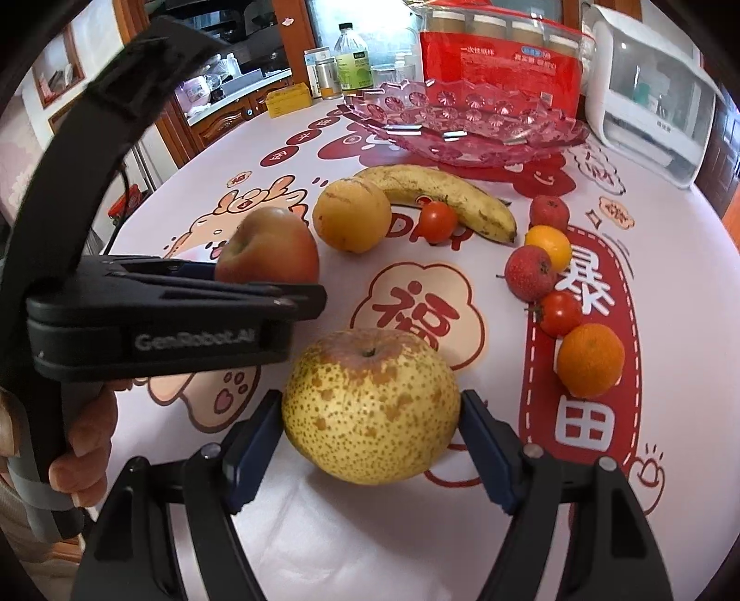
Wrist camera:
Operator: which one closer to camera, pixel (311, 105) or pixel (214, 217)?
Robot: Pixel (214, 217).
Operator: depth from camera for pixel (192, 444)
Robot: 14.1 cm.
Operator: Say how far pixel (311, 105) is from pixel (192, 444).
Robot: 68.8 cm.
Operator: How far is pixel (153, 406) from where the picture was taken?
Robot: 15.8 cm.
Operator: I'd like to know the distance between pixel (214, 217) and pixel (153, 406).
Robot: 21.9 cm.
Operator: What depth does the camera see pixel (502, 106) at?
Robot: 28.4 cm.
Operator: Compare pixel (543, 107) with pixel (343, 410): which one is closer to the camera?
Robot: Pixel (343, 410).
